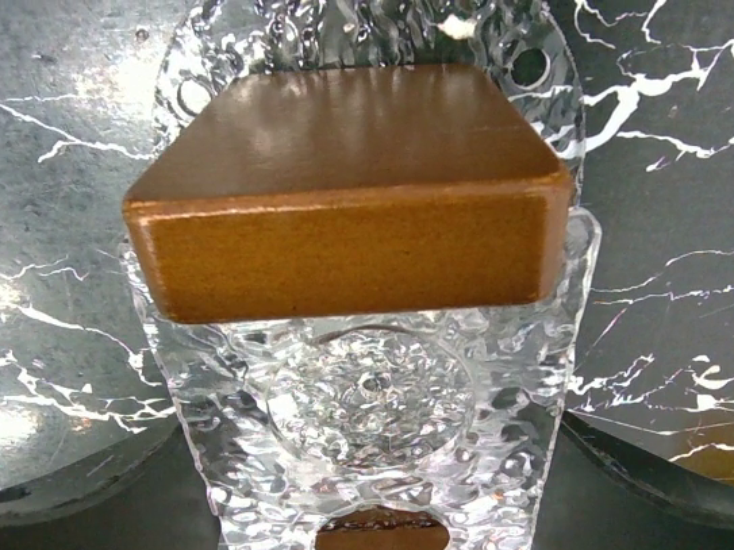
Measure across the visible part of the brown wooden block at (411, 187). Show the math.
Physical size ≈ 5.6 cm
Edges: (124, 204), (569, 178)
Size in pixels = √((569 − 124)² + (204 − 178)²) = 446 px
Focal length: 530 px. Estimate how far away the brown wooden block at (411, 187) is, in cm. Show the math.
Depth = focal length × physical size / size in pixels = 530 × 5.6 / 446 = 6.7 cm
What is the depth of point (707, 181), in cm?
15.1
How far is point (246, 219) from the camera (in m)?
0.07
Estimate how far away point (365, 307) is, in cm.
7.3
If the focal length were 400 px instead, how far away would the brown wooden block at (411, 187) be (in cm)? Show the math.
Depth = focal length × physical size / size in pixels = 400 × 5.6 / 446 = 5.0 cm
